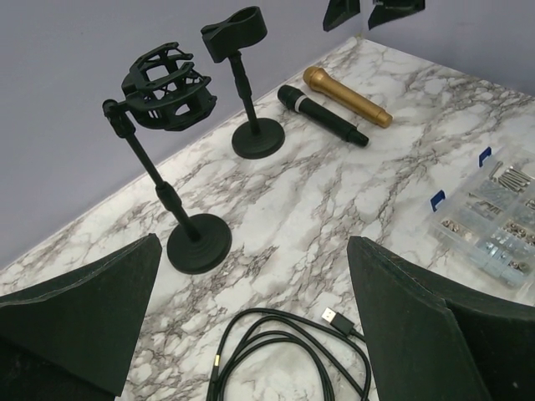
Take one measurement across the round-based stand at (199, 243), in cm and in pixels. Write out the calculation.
True span: about 10.7 cm
Edge pixels: (172, 262), (227, 225)
Span in pixels = sqrt((227 - 172)^2 + (262 - 225)^2) = 66 px
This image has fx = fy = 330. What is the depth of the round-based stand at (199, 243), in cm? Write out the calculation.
Depth = focal length * true span / span in pixels = 330 * 10.7 / 66 = 53.5 cm
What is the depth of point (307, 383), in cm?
39.8
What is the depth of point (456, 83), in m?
0.671
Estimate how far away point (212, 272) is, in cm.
51.3
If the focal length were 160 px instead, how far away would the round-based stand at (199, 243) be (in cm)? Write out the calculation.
Depth = focal length * true span / span in pixels = 160 * 10.7 / 66 = 25.9 cm
